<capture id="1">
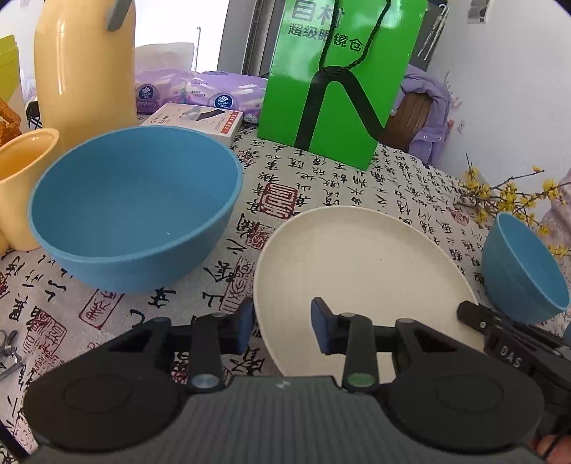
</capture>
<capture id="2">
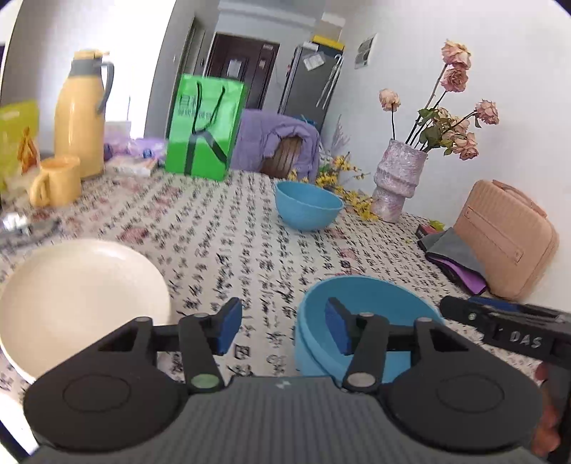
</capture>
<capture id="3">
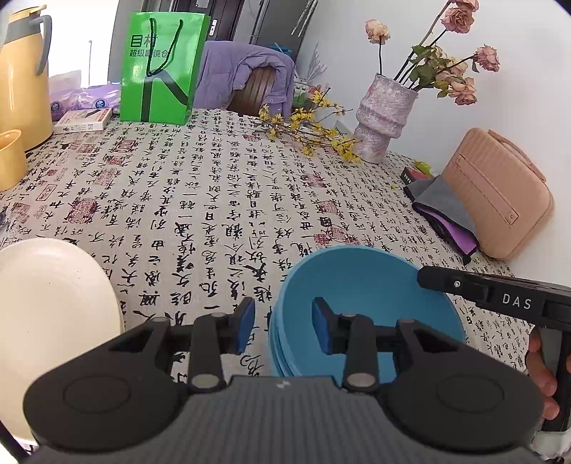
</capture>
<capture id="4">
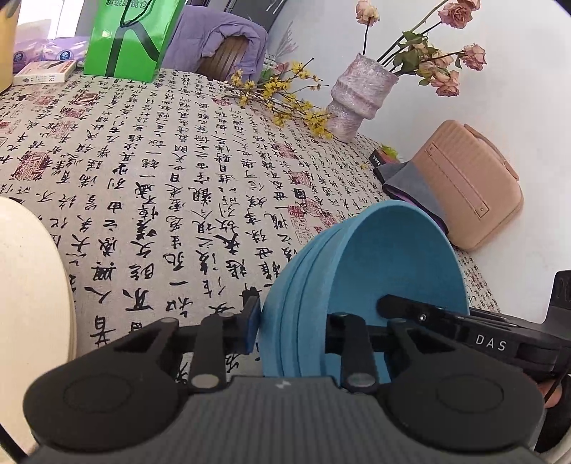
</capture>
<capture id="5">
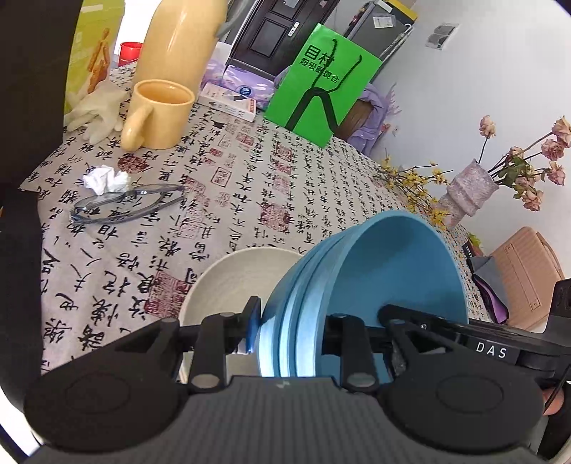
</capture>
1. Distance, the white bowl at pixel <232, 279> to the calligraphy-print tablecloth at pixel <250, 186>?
roughly 0.190 metres
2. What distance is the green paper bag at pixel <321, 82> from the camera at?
Maybe 0.527 metres.
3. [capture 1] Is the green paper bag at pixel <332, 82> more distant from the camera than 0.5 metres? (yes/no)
no
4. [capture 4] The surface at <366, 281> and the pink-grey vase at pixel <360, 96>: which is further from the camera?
The pink-grey vase at pixel <360, 96> is the more distant one.
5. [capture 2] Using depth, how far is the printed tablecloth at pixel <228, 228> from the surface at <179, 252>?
About 0.120 metres, straight-line.
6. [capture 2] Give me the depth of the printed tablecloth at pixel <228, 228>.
About 0.476 metres.
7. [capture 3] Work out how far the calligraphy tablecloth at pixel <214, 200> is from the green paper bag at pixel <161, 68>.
The distance is about 0.360 metres.
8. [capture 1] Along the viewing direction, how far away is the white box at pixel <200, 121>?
Approximately 0.325 metres.
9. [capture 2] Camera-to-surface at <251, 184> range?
Roughly 0.727 metres from the viewpoint.
